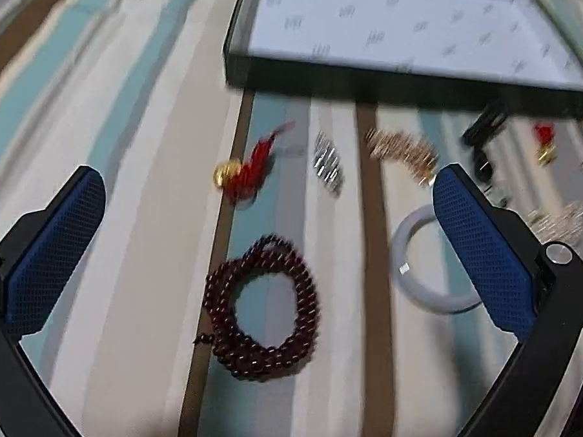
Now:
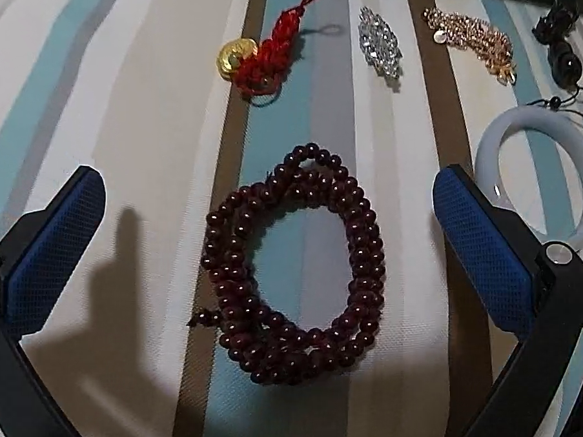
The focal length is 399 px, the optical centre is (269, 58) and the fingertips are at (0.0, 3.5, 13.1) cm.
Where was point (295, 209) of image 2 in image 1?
[263, 274]
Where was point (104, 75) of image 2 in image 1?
[135, 185]
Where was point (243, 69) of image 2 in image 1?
[230, 183]
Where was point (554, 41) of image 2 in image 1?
[476, 146]
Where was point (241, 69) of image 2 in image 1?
[228, 183]
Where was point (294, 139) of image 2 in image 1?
[263, 230]
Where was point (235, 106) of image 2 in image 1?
[225, 210]
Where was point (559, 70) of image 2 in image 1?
[475, 170]
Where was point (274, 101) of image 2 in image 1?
[251, 204]
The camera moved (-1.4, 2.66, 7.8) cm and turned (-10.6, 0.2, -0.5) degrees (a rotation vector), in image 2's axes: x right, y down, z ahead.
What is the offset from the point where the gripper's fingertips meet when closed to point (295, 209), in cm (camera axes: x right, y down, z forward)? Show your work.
In image 1: (263, 274)
Lens distortion: too large to triangulate
Estimated depth ~ 12.6 cm
Right of the camera ~ 0.9 cm
Down from the camera ~ 5.0 cm
Offset = (right, down, depth) - fingertips = (0.9, 5.0, 12.6) - (0.0, 3.5, 13.1) = (0.9, 1.5, -0.5) cm
Would closing now pinch that exact spot? maybe
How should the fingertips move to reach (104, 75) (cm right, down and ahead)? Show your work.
In image 1: (135, 185)
Lens distortion: too large to triangulate
Estimated depth ~ 15.8 cm
Right of the camera ~ -7.0 cm
Down from the camera ~ 0.7 cm
Offset = (right, down, depth) - fingertips = (-7.0, 0.7, 15.8) - (0.0, 3.5, 13.1) = (-7.0, -2.8, 2.7) cm
Would closing now pinch that exact spot? no
